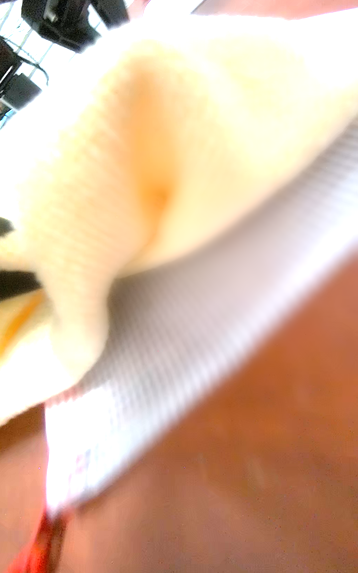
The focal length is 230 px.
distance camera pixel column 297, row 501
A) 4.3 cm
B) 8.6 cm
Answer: A)
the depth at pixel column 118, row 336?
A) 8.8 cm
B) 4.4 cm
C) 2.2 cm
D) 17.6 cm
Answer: A)
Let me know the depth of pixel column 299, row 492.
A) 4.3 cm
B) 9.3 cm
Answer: A)
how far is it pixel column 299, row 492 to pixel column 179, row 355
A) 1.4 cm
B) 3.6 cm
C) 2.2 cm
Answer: B)
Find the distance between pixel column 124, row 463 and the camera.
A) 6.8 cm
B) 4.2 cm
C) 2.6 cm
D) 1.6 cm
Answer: A)
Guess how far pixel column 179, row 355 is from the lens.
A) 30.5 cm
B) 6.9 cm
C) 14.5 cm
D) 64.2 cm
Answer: B)
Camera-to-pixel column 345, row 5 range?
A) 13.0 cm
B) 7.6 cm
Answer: B)
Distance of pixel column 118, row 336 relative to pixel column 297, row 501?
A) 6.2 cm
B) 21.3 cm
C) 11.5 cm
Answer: A)
